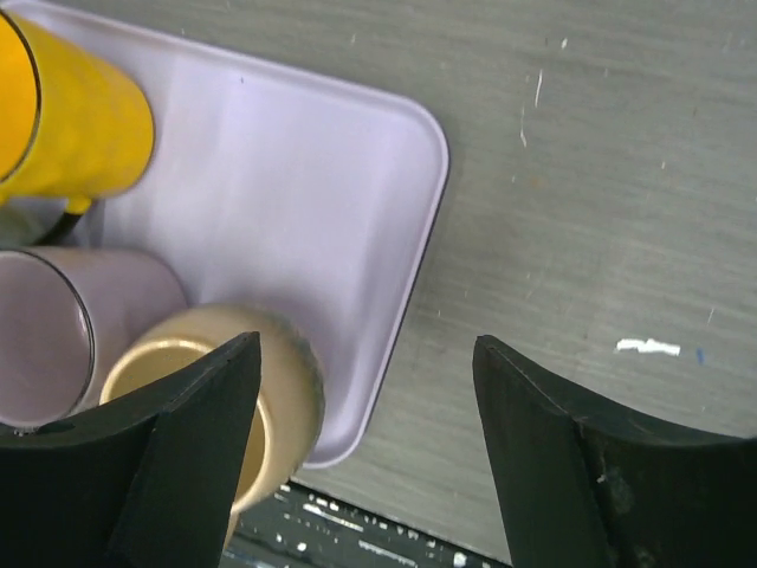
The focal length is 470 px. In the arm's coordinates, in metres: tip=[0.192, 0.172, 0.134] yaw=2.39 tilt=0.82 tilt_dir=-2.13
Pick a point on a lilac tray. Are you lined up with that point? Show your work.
Lilac tray: pixel (288, 195)
Going straight down, the gripper lands at: (410, 305)
Offset right in the picture ≈ -0.073 m
Offset up in the picture ≈ 0.065 m
Picture right, in the arm's axes = (cos(yaw), sin(yaw)) = (cos(2.39), sin(2.39)) = (-0.731, 0.683)
Picture up, in the arm's axes = (-sin(yaw), cos(yaw)) = (-0.683, -0.731)
Move = offset right × picture right + offset up × picture up = -0.073 × (-0.731, 0.683) + 0.065 × (-0.683, -0.731) = (0.009, -0.097) m
New position = tip + move = (0.192, 0.172) + (0.009, -0.097) = (0.201, 0.075) m
Distance to move = √(0.009² + (-0.097)²) = 0.097 m
Lined up (within 0.02 m)? 0.097 ≥ 0.02, so no
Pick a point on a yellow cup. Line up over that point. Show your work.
Yellow cup: pixel (77, 133)
Going straight down, the gripper lands at: (410, 305)
Offset right in the picture ≈ -0.156 m
Offset up in the picture ≈ 0.089 m
Picture right, in the arm's axes = (cos(yaw), sin(yaw)) = (cos(2.39), sin(2.39)) = (-0.731, 0.683)
Picture up, in the arm's axes = (-sin(yaw), cos(yaw)) = (-0.683, -0.731)
Move = offset right × picture right + offset up × picture up = -0.156 × (-0.731, 0.683) + 0.089 × (-0.683, -0.731) = (0.053, -0.172) m
New position = tip + move = (0.192, 0.172) + (0.053, -0.172) = (0.245, 0.000) m
Distance to move = √(0.053² + (-0.172)²) = 0.180 m
Lined up to begin with (within 0.02 m)? 0.180 ≥ 0.02, so no
